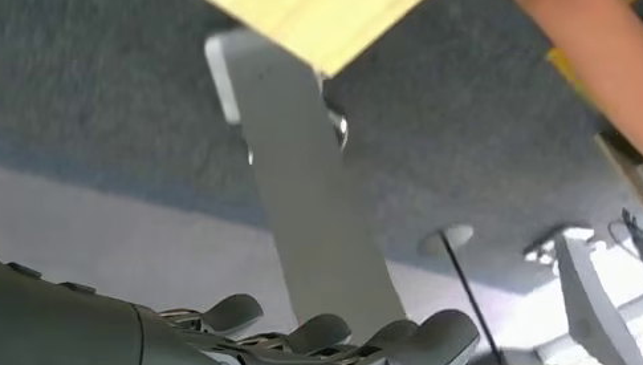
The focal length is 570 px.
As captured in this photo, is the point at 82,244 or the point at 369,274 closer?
the point at 369,274

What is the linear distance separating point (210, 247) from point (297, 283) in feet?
3.848

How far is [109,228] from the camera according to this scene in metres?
1.907

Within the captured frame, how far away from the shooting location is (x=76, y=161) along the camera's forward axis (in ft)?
5.277

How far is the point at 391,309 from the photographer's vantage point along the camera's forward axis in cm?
103.5

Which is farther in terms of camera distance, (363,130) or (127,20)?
(363,130)

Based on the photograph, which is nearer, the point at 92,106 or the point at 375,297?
the point at 375,297

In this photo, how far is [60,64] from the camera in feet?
4.377

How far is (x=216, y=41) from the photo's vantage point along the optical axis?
55.42 inches

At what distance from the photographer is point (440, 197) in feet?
8.116

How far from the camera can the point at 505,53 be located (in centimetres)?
182.3

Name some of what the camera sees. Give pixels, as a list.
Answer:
- stand [313, 201]

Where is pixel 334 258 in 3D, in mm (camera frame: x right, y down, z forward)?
(26, 145, 1095)

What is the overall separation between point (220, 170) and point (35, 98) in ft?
1.961

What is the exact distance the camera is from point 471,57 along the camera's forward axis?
5.875 feet

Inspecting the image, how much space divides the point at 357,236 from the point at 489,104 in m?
1.124

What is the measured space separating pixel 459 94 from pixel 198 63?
90.9 centimetres

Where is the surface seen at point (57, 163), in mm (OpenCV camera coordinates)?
(-732, -51, 1593)
